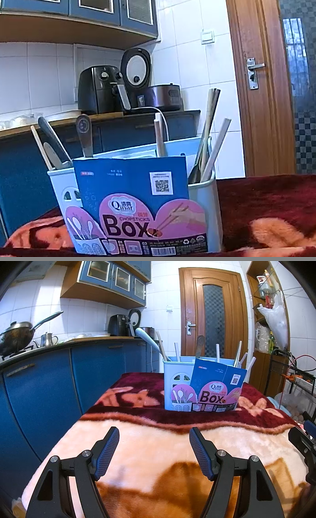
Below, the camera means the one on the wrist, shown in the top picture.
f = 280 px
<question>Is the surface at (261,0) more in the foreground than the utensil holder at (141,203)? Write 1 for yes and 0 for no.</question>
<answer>0</answer>
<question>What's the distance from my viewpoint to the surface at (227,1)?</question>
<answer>Looks like 151.0 cm.</answer>
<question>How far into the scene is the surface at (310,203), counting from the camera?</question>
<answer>Looks like 34.2 cm.</answer>
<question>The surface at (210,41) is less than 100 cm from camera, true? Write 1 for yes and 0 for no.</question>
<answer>0</answer>
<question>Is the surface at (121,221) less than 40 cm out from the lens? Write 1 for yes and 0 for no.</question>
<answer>1</answer>
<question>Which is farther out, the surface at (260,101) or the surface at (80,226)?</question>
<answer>The surface at (260,101) is farther.</answer>
